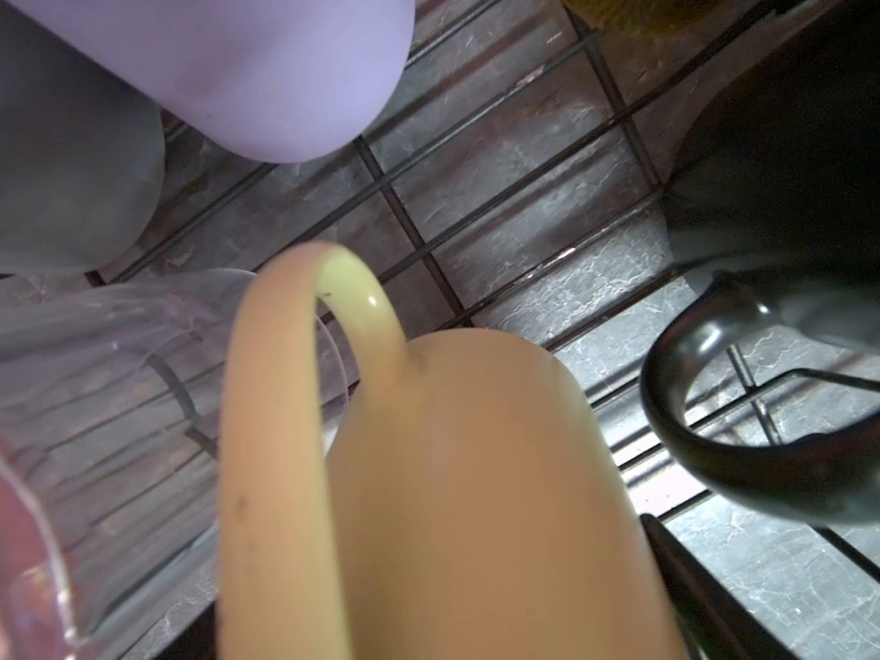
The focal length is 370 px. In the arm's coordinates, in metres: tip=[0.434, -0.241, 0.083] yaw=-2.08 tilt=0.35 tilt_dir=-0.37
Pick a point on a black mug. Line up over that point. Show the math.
Black mug: pixel (833, 196)
Where the gripper would land: (472, 432)
Error right in the picture: about 0.071 m
Error up in the picture: about 0.078 m
Picture right, in the arm's axes = (cos(yaw), sin(yaw)) = (cos(-2.08), sin(-2.08)) = (-0.487, -0.873)
Picture up, in the arm's axes = (-sin(yaw), cos(yaw)) = (0.873, -0.487)
Move = error right * picture right + error up * picture up = 0.071 * (-0.487, -0.873) + 0.078 * (0.873, -0.487) = (0.034, -0.100) m
Goal = tip + move = (0.434, -0.241) + (0.034, -0.100) = (0.468, -0.341) m
Distance to move = sqrt(0.034^2 + (-0.100)^2) = 0.106 m
Lined up before the move (within 0.02 m)? 0.106 >= 0.02, so no
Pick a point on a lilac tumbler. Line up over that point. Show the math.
Lilac tumbler: pixel (280, 74)
Where the gripper would land: (472, 432)
Error right in the picture: about -0.045 m
Error up in the picture: about 0.107 m
Picture right, in the arm's axes = (cos(yaw), sin(yaw)) = (cos(-2.08), sin(-2.08)) = (-0.487, -0.873)
Picture up, in the arm's axes = (-sin(yaw), cos(yaw)) = (0.873, -0.487)
Move = error right * picture right + error up * picture up = -0.045 * (-0.487, -0.873) + 0.107 * (0.873, -0.487) = (0.115, -0.013) m
Goal = tip + move = (0.434, -0.241) + (0.115, -0.013) = (0.549, -0.254) m
Distance to move = sqrt(0.115^2 + (-0.013)^2) = 0.116 m
Lined up before the move (within 0.02 m)? 0.116 >= 0.02, so no
